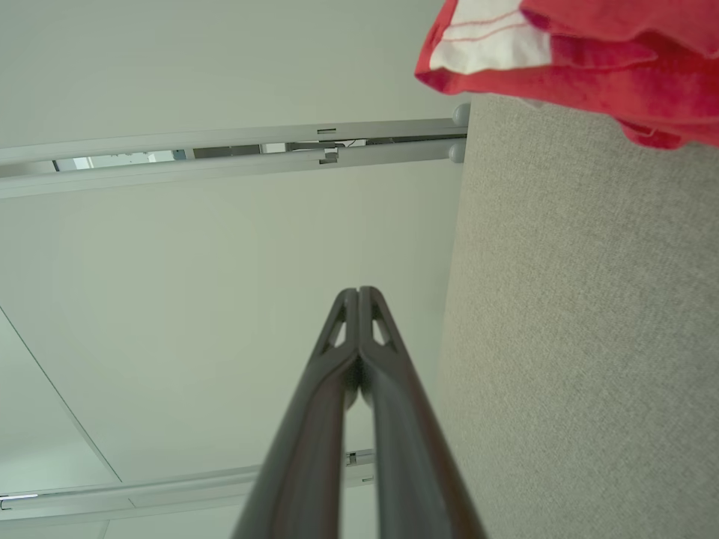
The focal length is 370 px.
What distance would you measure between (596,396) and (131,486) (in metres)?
1.391

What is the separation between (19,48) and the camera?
54.5cm

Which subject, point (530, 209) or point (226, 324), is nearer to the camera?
point (530, 209)

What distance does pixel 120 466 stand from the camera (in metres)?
1.147

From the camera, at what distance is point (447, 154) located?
2.455 ft

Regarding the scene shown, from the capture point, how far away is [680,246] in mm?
163

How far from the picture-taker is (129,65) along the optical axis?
58.7cm

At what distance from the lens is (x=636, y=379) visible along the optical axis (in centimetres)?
19.0

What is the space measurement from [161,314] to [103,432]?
52.6cm

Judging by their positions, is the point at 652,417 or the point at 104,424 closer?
the point at 652,417

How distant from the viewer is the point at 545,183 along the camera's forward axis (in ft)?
0.835

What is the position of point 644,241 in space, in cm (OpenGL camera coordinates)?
(13.9, 1.4, -18.1)

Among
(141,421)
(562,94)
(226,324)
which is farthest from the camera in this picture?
(141,421)

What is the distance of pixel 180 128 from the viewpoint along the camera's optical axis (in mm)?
653

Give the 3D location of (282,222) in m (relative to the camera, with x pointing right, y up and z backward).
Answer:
(-0.165, 0.099, -0.778)

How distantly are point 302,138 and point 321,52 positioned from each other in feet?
0.493

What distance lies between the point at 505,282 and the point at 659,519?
0.179 metres

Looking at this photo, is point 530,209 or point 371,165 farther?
point 371,165

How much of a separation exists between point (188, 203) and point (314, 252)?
278 millimetres

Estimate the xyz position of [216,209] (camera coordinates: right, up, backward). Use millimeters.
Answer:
(-294, 121, -739)

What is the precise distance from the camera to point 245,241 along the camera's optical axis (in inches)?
30.97

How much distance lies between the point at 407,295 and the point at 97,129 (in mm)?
733

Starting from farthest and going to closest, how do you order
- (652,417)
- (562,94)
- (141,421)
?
(141,421), (652,417), (562,94)
